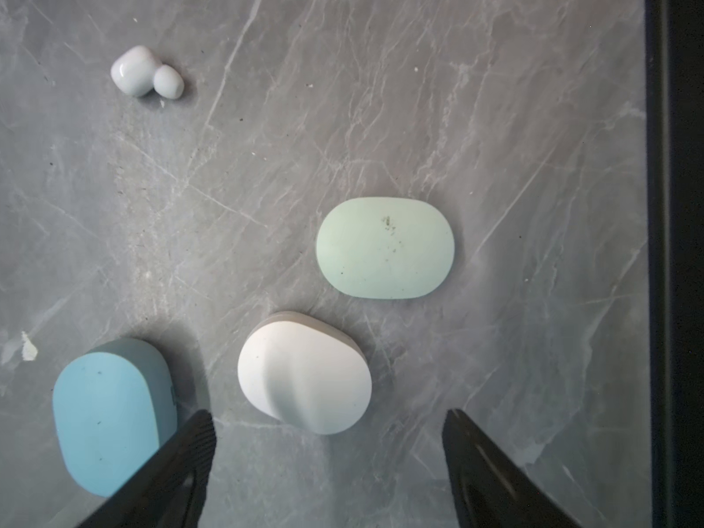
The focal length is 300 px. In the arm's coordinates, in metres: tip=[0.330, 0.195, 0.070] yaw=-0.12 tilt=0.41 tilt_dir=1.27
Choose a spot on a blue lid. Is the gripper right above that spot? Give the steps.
Blue lid: pixel (114, 402)
Where the gripper would land: (319, 373)
Offset right in the image ≈ -0.084 m
Offset up in the image ≈ -0.007 m
Image right, in the arm's axes = (cos(yaw), sin(yaw)) = (cos(-0.12), sin(-0.12)) = (0.993, -0.120)
Image up, in the arm's axes = (-sin(yaw), cos(yaw)) = (0.120, 0.993)
Move = offset right × image right + offset up × image up = -0.084 × (0.993, -0.120) + (-0.007) × (0.120, 0.993) = (-0.084, 0.003) m
Target = tip + move = (0.330, 0.195) + (-0.084, 0.003) = (0.246, 0.198) m
Length of the move = √((-0.084)² + 0.003²) = 0.084 m
Lined up (within 0.02 m)? 0.084 ≥ 0.02, so no
